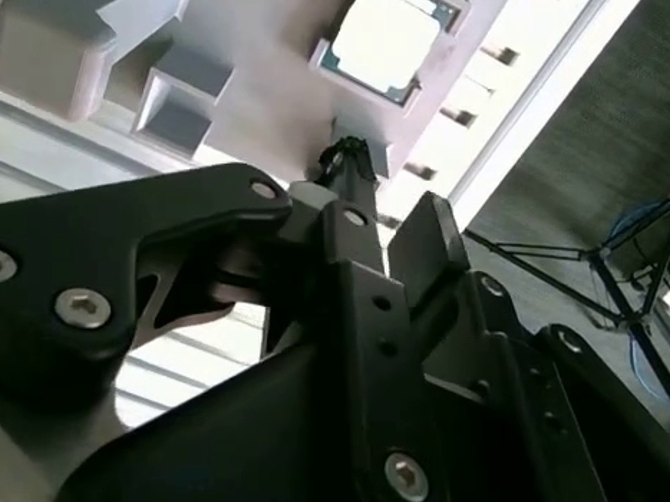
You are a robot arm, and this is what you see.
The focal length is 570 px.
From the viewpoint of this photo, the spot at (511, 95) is 31 cm away.
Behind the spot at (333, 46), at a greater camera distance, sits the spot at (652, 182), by 99 cm.
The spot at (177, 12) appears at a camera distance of 28 cm.
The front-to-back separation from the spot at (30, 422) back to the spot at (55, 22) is 9 cm.
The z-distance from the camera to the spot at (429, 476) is 7 cm.
